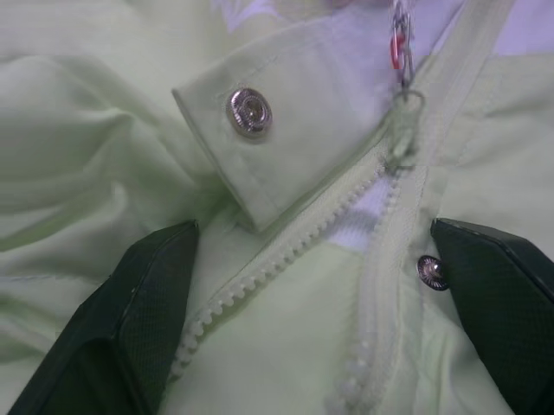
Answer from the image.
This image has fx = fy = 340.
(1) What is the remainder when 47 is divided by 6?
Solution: The remainder is 5.
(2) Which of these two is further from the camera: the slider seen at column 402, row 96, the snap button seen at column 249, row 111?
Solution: The slider is the farther one.
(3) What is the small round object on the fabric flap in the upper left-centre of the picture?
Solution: It is a metal snap button.
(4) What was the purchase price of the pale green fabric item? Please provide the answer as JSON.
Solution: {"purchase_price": null, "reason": "The price cannot be determined from the photo."}
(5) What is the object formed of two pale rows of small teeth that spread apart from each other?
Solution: It is a partly open zipper.
